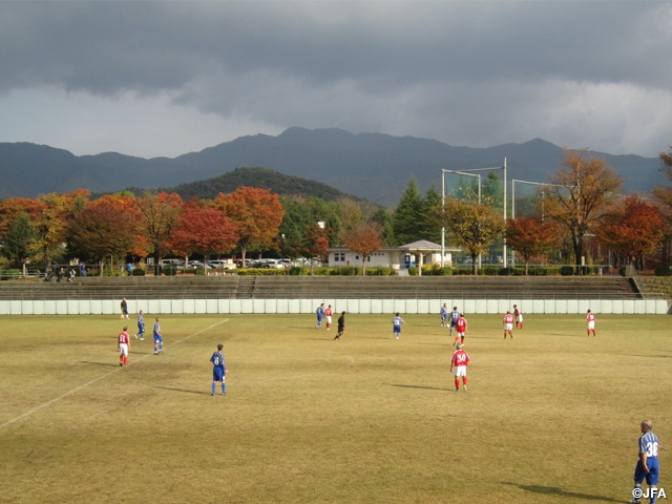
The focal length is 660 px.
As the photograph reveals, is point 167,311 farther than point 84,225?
No

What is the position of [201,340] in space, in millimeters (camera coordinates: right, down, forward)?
(-7573, 4980, 36938)

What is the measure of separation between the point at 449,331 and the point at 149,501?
30530 mm

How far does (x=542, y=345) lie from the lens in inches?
1344

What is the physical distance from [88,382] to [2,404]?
3.95 m

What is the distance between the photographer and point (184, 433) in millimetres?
16984

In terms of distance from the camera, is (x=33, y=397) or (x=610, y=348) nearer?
(x=33, y=397)

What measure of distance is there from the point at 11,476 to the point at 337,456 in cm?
690

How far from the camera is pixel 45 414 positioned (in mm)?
19109

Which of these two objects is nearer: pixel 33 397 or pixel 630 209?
pixel 33 397

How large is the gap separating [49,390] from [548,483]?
17060 millimetres

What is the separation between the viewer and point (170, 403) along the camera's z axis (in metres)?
20.5

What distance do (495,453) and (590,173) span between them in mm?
64951

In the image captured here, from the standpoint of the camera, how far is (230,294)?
62.1 metres

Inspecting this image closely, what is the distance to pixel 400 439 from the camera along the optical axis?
637 inches

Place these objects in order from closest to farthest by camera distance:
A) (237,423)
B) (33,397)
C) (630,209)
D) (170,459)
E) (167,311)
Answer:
(170,459)
(237,423)
(33,397)
(167,311)
(630,209)

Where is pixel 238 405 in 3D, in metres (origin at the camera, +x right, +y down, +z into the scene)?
(-2.97, 4.70, 20.11)

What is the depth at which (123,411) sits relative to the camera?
64.2ft

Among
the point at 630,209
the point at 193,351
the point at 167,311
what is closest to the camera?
the point at 193,351

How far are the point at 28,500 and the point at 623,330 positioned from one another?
3845cm

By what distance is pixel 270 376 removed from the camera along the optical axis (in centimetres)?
2522

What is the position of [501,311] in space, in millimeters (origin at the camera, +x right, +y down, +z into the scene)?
(13987, 5017, 55656)

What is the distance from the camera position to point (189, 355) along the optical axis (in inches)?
1225
